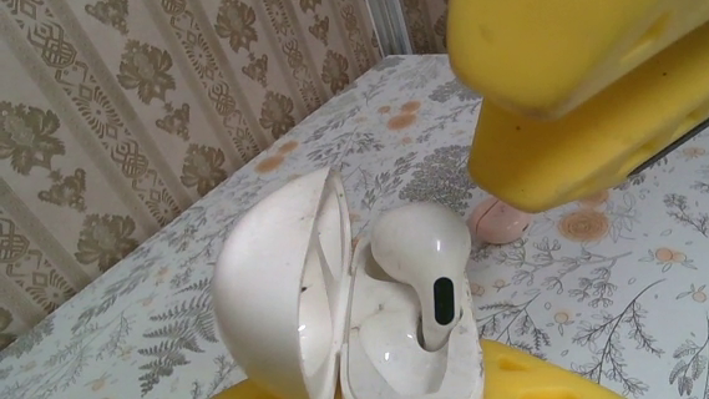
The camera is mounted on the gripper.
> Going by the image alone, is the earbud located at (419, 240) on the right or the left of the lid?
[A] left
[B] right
[B]
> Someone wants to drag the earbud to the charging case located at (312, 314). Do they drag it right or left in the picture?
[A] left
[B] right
[A]
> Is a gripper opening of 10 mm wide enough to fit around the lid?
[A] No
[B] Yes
[A]
